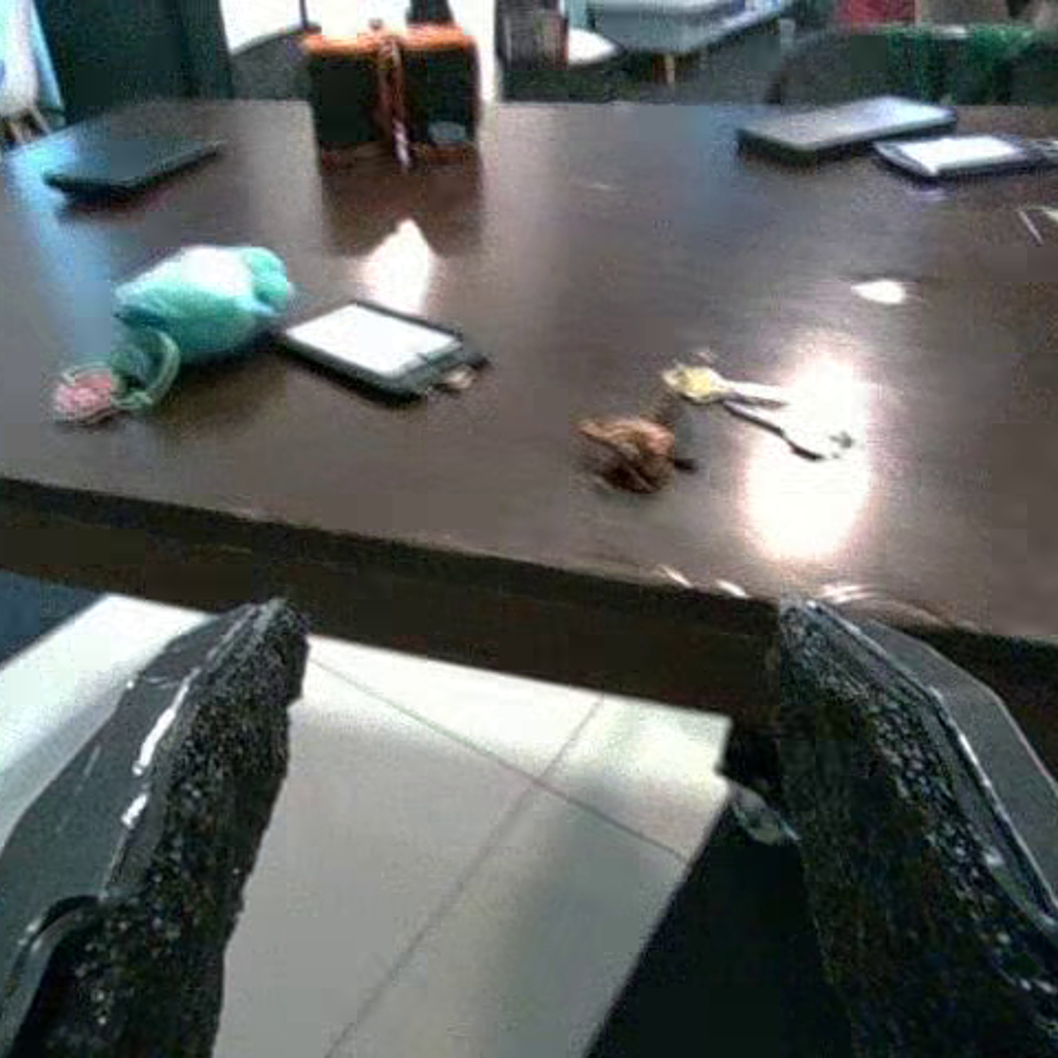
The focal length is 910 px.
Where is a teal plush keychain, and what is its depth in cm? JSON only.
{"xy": [195, 309], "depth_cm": 43.4}
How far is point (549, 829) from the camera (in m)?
1.042
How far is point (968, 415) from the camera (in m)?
0.359
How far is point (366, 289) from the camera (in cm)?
51.9
